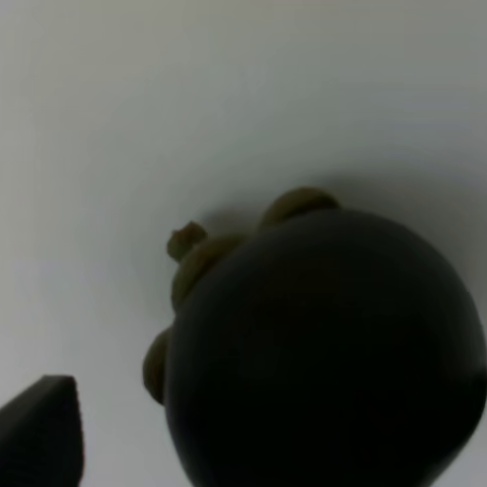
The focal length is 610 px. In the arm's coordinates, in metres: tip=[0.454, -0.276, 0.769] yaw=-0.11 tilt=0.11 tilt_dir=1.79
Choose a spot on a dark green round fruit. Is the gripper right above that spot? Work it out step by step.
Dark green round fruit: pixel (325, 346)
Spot straight below the gripper: (298, 404)
Error right in the picture ≈ 0.005 m
Error up in the picture ≈ 0.016 m
Picture right, in the arm's axes = (cos(yaw), sin(yaw)) = (cos(-0.11), sin(-0.11)) = (0.994, -0.110)
Picture up, in the arm's axes = (-sin(yaw), cos(yaw)) = (0.110, 0.994)
Move = error right × picture right + error up × picture up = 0.005 × (0.994, -0.110) + 0.016 × (0.110, 0.994) = (0.007, 0.015) m
Goal = tip + move = (0.454, -0.276) + (0.007, 0.015) = (0.461, -0.261) m
Length of the move = √(0.007² + 0.015²) = 0.017 m
Lined up (within 0.02 m)? 0.017 < 0.02, so yes
